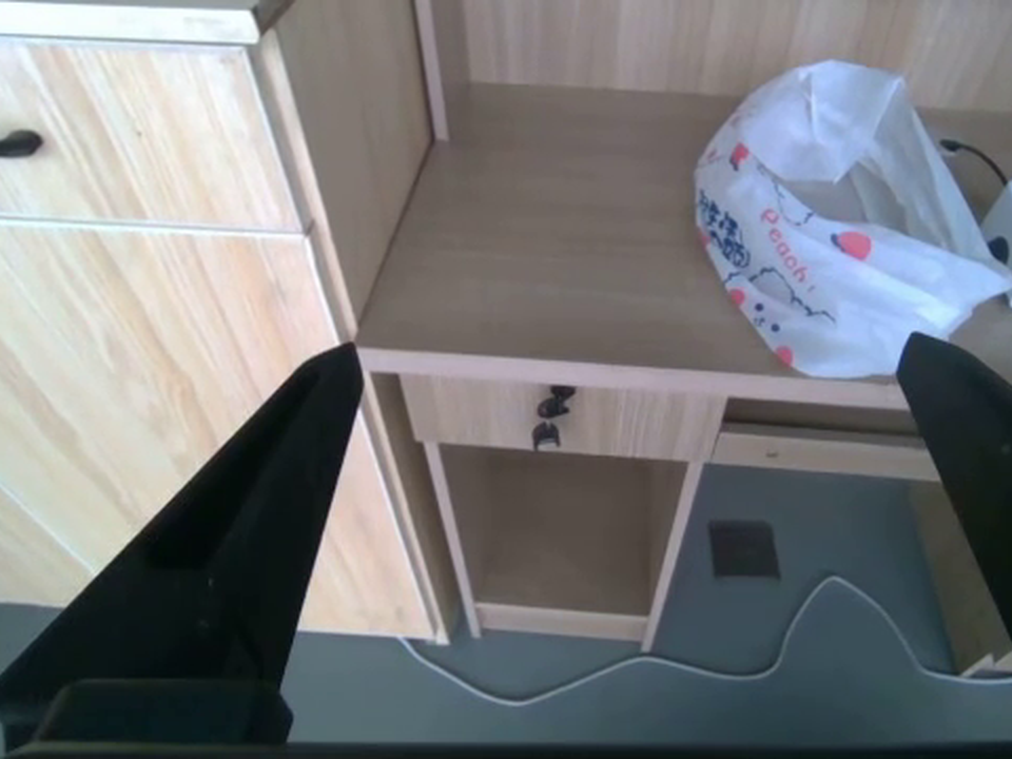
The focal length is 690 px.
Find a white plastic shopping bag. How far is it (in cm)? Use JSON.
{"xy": [854, 264], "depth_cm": 47.4}
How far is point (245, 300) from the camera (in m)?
0.489
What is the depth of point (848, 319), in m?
0.483
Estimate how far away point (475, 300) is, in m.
0.553
